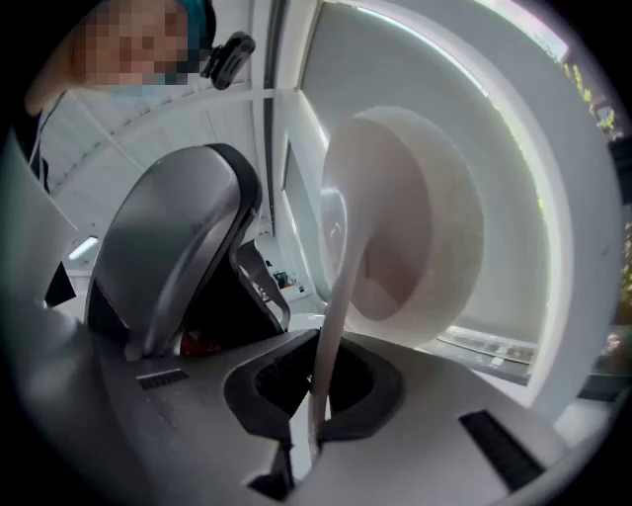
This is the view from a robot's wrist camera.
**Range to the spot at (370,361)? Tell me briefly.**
The spot at (370,361) lies at roughly 6.0 cm from the camera.

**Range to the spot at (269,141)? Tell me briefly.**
The spot at (269,141) lies at roughly 165.8 cm from the camera.

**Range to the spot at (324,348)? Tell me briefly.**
The spot at (324,348) lies at roughly 8.2 cm from the camera.

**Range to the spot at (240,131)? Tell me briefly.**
The spot at (240,131) lies at roughly 144.2 cm from the camera.

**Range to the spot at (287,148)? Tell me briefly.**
The spot at (287,148) lies at roughly 148.2 cm from the camera.

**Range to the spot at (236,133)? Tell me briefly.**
The spot at (236,133) lies at roughly 144.5 cm from the camera.

